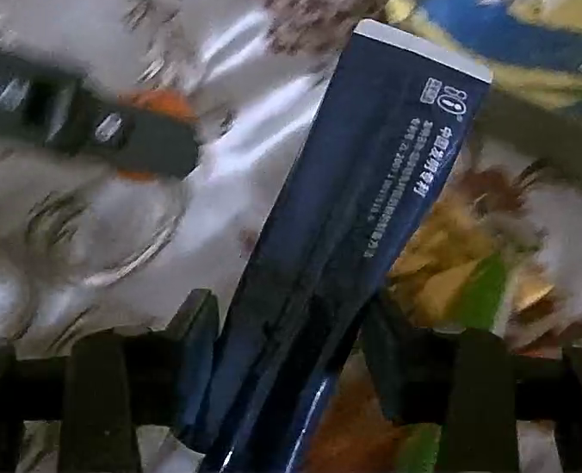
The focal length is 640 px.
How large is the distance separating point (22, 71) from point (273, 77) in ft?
0.858

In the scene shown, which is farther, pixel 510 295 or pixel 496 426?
pixel 510 295

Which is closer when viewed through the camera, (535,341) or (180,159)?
(180,159)

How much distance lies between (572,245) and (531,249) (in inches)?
0.87

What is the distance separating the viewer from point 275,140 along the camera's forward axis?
0.316 metres

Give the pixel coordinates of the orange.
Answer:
[154,102]

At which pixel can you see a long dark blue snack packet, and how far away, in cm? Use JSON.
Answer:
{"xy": [352, 193], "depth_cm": 13.8}

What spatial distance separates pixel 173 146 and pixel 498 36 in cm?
34.4

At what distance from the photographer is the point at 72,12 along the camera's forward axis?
337 mm

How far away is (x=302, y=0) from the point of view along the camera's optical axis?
40.7cm

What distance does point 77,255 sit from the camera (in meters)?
0.241

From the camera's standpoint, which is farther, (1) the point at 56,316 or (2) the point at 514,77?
(2) the point at 514,77

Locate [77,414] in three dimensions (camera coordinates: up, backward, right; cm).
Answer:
(-2.1, -7.1, -2.5)

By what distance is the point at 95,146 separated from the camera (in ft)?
0.475

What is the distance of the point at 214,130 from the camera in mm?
289

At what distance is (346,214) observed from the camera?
0.137m

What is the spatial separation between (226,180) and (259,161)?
25mm

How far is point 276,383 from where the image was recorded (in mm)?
128

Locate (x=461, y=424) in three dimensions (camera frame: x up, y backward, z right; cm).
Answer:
(-2.2, -7.1, 1.9)
